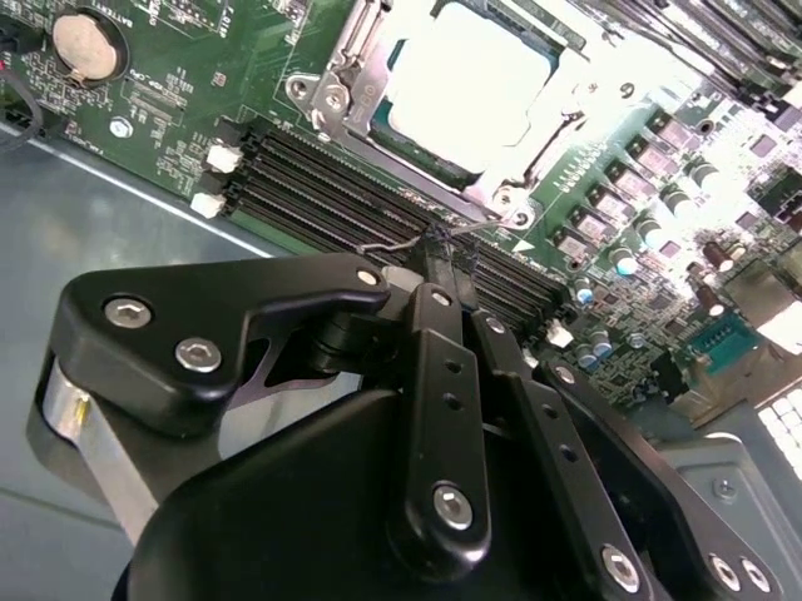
- Let's figure out how wide the cpu is. Report lengths in mm. Reply in plain English.
- About 44 millimeters, judging by the image.
